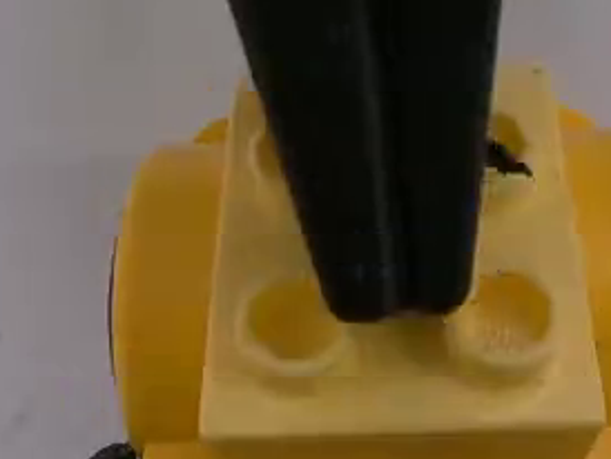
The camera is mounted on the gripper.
Operator: Estimate how far the surface at [204, 90] lies from the surface at [398, 206] in the physical scene.
Options: 1.8 inches | 1.0 inches | 3.2 inches
Robot: 3.2 inches
Operator: Estimate how far the surface at [97, 230] lies from the surface at [255, 170] in the physical scene.
Options: 2.1 inches | 1.0 inches | 0.2 inches | 0.5 inches
Robot: 2.1 inches
Operator: Estimate how far the surface at [112, 108] lies from the surface at [326, 435] in the physical scene.
Options: 5.3 inches | 3.2 inches
Robot: 3.2 inches
Operator: Report the depth value at the surface at [255, 170].
Options: 8.2 inches | 5.1 inches | 13.3 inches | 3.1 inches
Robot: 3.1 inches
Operator: How far back from the lens is the surface at [97, 230]?
Options: 5.0 inches | 1.4 inches | 2.6 inches | 9.6 inches
Robot: 5.0 inches
